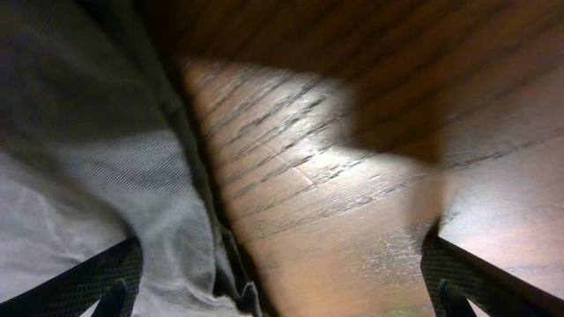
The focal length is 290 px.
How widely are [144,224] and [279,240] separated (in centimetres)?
4.8

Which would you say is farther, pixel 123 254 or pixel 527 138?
pixel 123 254

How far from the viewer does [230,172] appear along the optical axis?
0.284ft

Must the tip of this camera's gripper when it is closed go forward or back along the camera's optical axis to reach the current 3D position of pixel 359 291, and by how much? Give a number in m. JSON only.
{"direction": "forward", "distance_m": 0.023}

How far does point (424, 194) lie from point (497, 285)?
27 millimetres

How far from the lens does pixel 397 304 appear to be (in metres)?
0.12

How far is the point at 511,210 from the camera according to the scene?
0.264ft

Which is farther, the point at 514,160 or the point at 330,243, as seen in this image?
the point at 330,243

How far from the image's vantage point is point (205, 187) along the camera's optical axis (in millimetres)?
89

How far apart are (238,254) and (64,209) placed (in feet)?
0.21

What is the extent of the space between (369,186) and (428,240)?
3.2 centimetres

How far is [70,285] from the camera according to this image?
6.8 centimetres

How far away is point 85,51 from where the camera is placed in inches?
2.55

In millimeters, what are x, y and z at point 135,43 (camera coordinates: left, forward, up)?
(33, 65, 26)

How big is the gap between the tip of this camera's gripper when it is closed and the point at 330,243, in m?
0.02

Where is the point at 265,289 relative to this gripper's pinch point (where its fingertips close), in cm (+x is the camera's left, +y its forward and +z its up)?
(0.6, 3.4, -2.5)

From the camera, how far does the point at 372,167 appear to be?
7.8 cm

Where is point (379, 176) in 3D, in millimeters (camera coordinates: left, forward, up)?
(-28, 80, -5)

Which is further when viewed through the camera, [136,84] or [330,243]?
[330,243]

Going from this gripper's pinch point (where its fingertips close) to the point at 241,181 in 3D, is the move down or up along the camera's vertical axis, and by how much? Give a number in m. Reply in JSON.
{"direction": "up", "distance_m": 0.027}

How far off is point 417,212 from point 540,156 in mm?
33

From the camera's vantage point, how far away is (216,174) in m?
0.09

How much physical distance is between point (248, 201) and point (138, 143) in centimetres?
3.7

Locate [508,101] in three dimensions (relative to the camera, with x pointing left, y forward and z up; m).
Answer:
(-0.050, 0.062, 0.012)

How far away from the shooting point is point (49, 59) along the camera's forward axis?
0.07m
